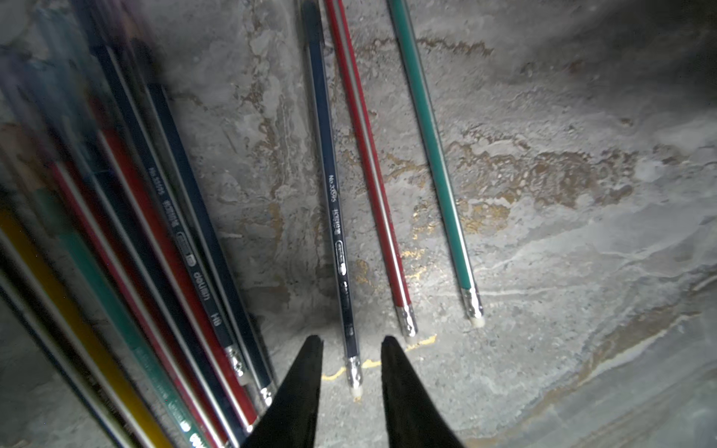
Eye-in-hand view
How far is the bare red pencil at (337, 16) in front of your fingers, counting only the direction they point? 76 mm
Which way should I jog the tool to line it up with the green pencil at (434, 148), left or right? Right
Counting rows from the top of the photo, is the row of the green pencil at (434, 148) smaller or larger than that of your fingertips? Smaller
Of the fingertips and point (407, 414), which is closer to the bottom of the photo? Point (407, 414)
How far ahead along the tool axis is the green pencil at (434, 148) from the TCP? 54 mm
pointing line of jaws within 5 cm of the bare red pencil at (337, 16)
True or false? False
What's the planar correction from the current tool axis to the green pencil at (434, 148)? Right: 37 mm and up: 61 mm
